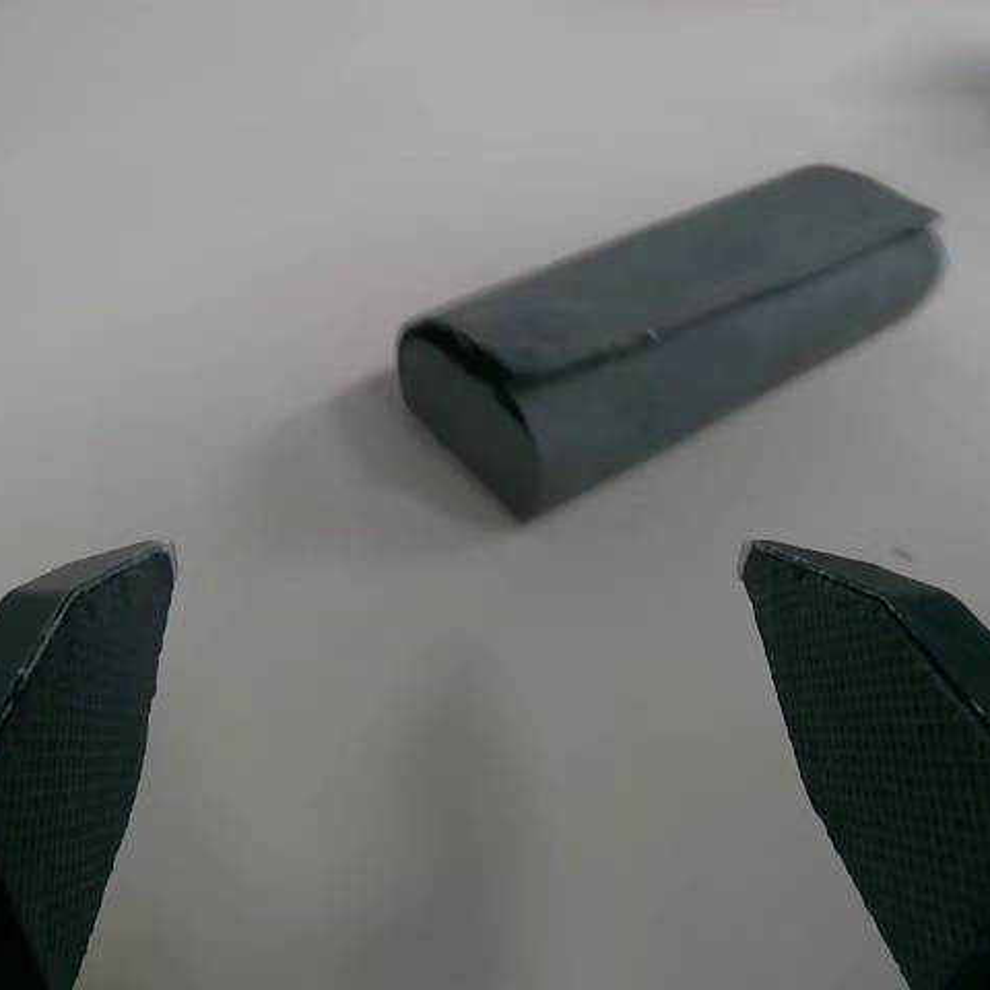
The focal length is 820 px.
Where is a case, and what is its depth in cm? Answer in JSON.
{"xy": [675, 331], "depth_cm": 19.1}
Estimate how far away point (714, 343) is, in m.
0.195
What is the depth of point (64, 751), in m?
0.069
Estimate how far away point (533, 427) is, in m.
0.176
